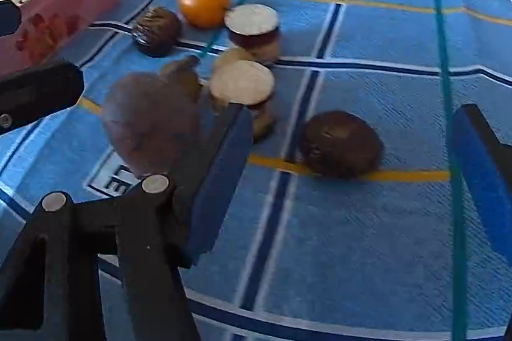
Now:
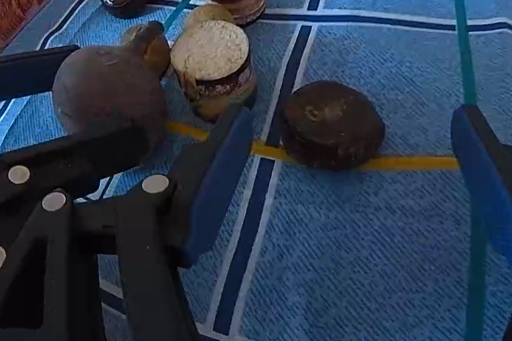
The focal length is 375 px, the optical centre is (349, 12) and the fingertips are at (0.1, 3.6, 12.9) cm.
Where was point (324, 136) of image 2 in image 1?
[335, 151]
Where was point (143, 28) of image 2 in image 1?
[182, 63]
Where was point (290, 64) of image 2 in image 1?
[303, 100]
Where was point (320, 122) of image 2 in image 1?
[333, 140]
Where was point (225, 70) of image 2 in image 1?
[255, 98]
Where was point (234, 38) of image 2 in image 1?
[261, 75]
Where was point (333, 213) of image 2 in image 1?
[341, 213]
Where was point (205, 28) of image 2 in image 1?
[235, 66]
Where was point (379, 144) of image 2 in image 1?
[379, 161]
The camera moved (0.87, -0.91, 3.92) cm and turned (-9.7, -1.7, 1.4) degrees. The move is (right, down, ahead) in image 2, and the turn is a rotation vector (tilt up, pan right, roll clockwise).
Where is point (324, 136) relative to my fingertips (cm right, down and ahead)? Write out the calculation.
Same point in image 1: (335, 151)
Lens distortion: small
Without the rotation = (335, 151) rotated by (9.7, 1.7, -1.4) degrees = (349, 83)
Parallax in y = 83 - 136 = -53 px
Pixels from centre = 83 - 12 = 71 px
Depth = (focal length · move down - pixels from centre · move ahead) / parallax = (375 · (-0.91) - 71 · 3.92) / (-53) = (-341.25 - 278.32) / (-53) = -619.57 / (-53) = 11.7 cm
Right of the camera ≈ -0.8 cm
Down from the camera ≈ 4.1 cm
From the fingertips = (right, down, depth) - fingertips = (-0.8, 4.1, 11.7) - (0.1, 3.6, 12.9) = (-0.9, 0.5, -1.2) cm
Between the fingers? yes
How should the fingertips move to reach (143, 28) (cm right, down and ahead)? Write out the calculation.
Same point in image 1: (182, 63)
Lens distortion: too large to triangulate
Estimated depth ≈ 13.7 cm
Right of the camera ≈ -8.5 cm
Down from the camera ≈ 0.7 cm
From the fingertips = (right, down, depth) - fingertips = (-8.5, 0.7, 13.7) - (0.1, 3.6, 12.9) = (-8.6, -2.9, 0.8) cm
Between the fingers? no
